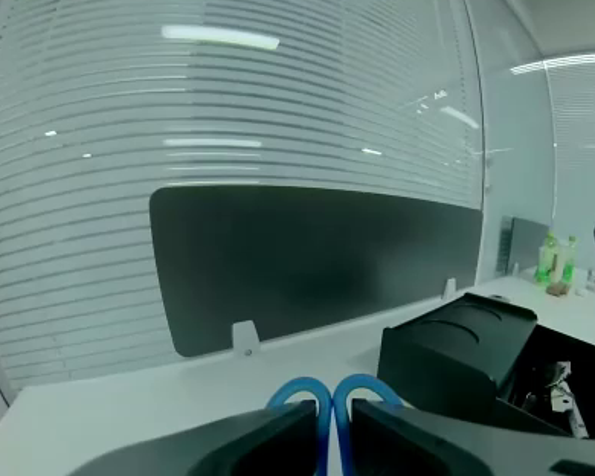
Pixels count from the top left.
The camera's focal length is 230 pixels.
- How far off is the spot at pixel x=527, y=200 from whoever took this picture?
A. 0.826 m B. 0.436 m
- A.
- Work out how far the spot at pixel x=344, y=237 is from the spot at pixel x=278, y=266.
A. 0.233 m B. 0.439 m C. 0.065 m D. 0.123 m
- D.
- Is the spot at pixel x=414, y=211 less than 0.7 m from the camera?
A. Yes B. No
- A.
- Which has the lower depth value, the spot at pixel x=119, y=249 or the spot at pixel x=344, y=237?
A. the spot at pixel x=119, y=249 B. the spot at pixel x=344, y=237
- A.
- For this image, determine the depth of the spot at pixel x=476, y=307.
A. 0.152 m B. 0.302 m
- B.
- need distance the spot at pixel x=533, y=215 to the spot at pixel x=527, y=200
A. 0.102 m B. 0.062 m C. 0.166 m
- C.
- Along the viewing direction, how far away is the spot at pixel x=278, y=266?
A. 0.918 m B. 0.346 m C. 0.563 m
- B.
- Estimate the camera's range to the spot at pixel x=533, y=215.
A. 0.888 m B. 1.560 m
- A.
